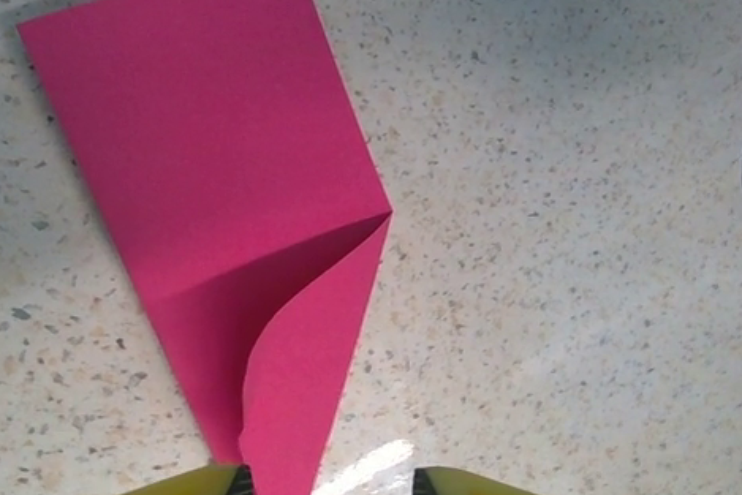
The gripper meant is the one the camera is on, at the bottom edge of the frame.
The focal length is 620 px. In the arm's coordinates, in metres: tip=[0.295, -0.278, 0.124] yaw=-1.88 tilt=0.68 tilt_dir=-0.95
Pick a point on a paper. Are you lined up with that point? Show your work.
Paper: at (195, 90)
Where the gripper would land if lowered straight down: (182, 394)
Error right in the image ≈ 0.002 m
Error up in the image ≈ 0.097 m
Image right, in the arm's axes = (cos(yaw), sin(yaw)) = (cos(-1.88), sin(-1.88)) = (-0.304, -0.953)
Image up, in the arm's axes = (-sin(yaw), cos(yaw)) = (0.953, -0.304)
Move = error right * image right + error up * image up = 0.002 * (-0.304, -0.953) + 0.097 * (0.953, -0.304) = (0.092, -0.031) m
Goal = tip + move = (0.295, -0.278) + (0.092, -0.031) = (0.387, -0.309) m
Distance to move = sqrt(0.092^2 + (-0.031)^2) = 0.097 m
Lined up (within 0.02 m)? 0.097 >= 0.02, so no
